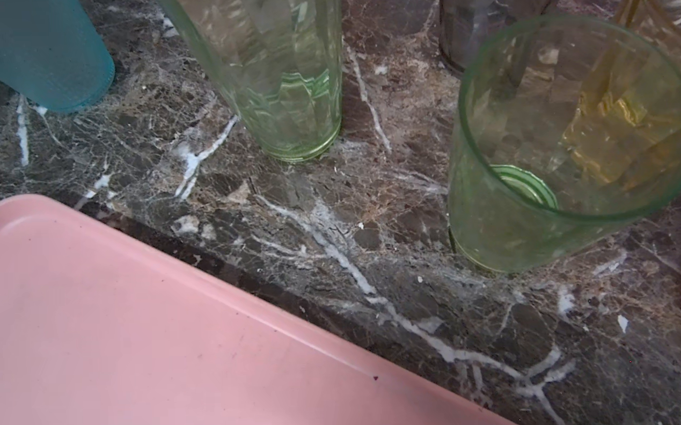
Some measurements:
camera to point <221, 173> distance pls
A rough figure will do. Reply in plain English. Roughly 10 inches from the viewpoint.
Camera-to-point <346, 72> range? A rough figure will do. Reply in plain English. Approximately 11 inches.
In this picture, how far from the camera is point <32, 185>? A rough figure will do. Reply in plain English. The depth is 10 inches.
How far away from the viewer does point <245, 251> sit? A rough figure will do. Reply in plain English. I'd estimate 9 inches.
